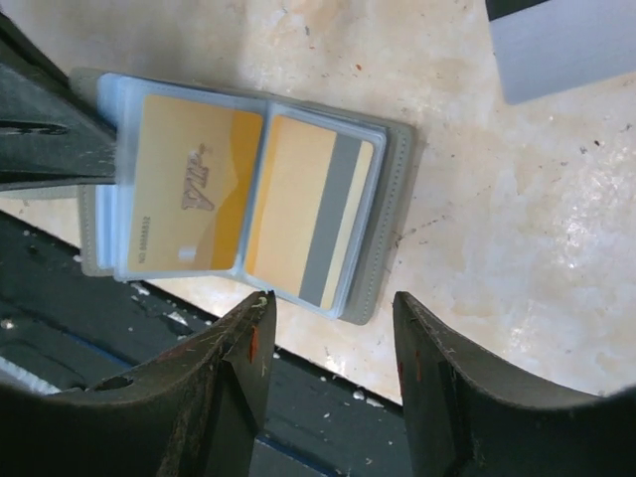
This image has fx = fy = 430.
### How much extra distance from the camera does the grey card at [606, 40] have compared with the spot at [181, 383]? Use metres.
0.087

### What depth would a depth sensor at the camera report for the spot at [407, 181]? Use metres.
0.202

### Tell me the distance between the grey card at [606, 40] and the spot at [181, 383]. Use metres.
0.190

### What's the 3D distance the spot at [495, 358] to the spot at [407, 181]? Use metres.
0.126

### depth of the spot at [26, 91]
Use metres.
0.169

